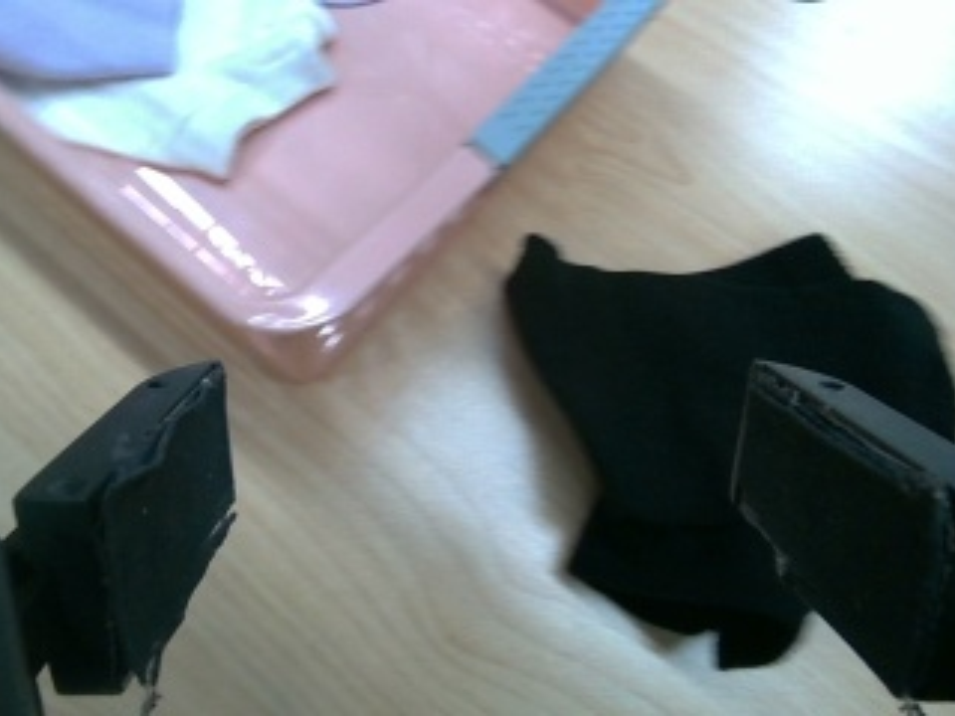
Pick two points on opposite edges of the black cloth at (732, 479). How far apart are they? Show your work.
Actual size ≈ 13.3 cm
Edge pixels: (732, 267), (732, 666)
Size in the image = 666 - 267 = 399 px
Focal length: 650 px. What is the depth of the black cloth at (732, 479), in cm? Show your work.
Depth = focal length × actual size / size in the image = 650 × 13.3 / 399 = 21.7 cm
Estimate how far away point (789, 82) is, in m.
0.267
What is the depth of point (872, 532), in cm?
6.9
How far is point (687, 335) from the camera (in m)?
0.208
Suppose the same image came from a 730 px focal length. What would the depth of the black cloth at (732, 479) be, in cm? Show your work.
Depth = focal length × actual size / size in the image = 730 × 13.3 / 399 = 24.3 cm
